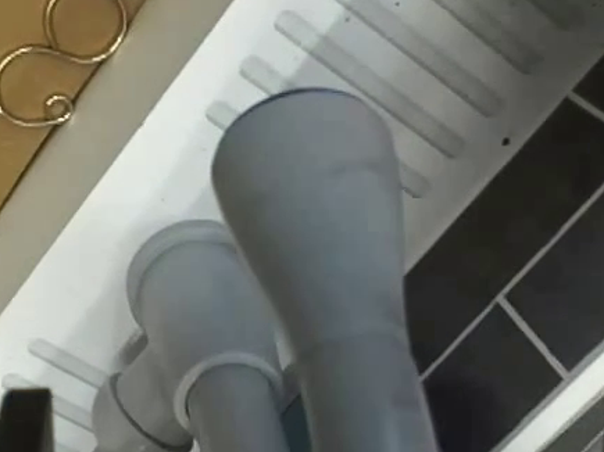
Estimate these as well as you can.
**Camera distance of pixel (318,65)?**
34.4 cm.

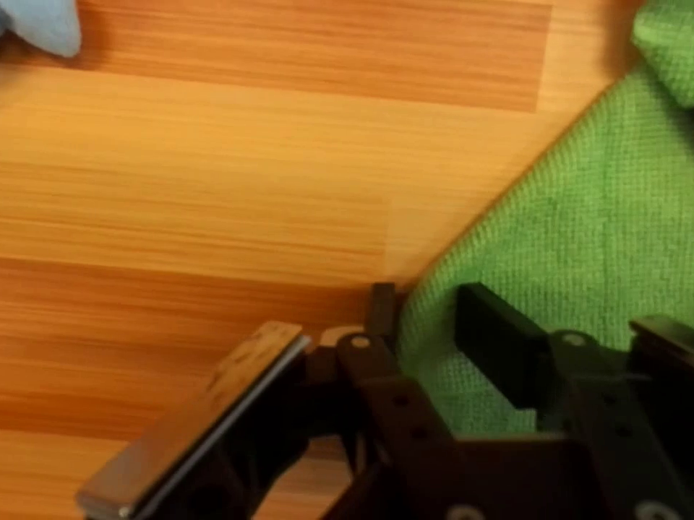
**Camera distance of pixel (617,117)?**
15.6 cm.

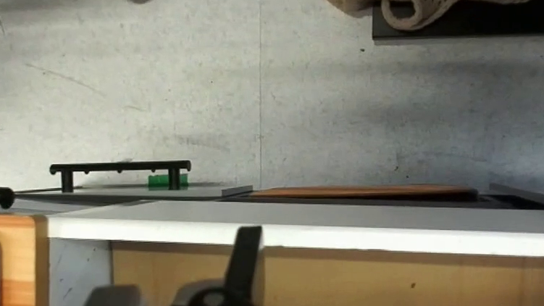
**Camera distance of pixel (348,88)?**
86.5 cm.

